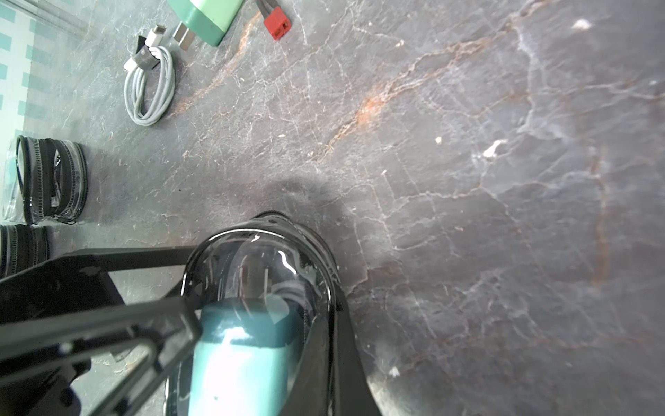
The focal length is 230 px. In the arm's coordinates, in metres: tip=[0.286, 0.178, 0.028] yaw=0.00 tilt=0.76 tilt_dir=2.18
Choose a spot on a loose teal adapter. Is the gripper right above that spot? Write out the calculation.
Loose teal adapter: at (209, 18)
Going straight down, the gripper lands at: (347, 319)
Offset right in the image: about -0.092 m
Offset up in the image: about 0.175 m
Image right, in the arm's axes = (cos(yaw), sin(yaw)) = (cos(0.00), sin(0.00)) = (1.000, 0.000)
Image up, in the arm's axes = (-sin(yaw), cos(yaw)) = (0.000, 1.000)
Move = offset right * image right + offset up * image up = -0.092 * (1.000, 0.000) + 0.175 * (0.000, 1.000) = (-0.092, 0.175) m
Target = tip + move = (0.286, 0.178) + (-0.092, 0.175) = (0.194, 0.353) m
Distance to move = sqrt((-0.092)^2 + 0.175^2) = 0.198 m
Lined up (within 0.02 m)? 0.198 >= 0.02, so no
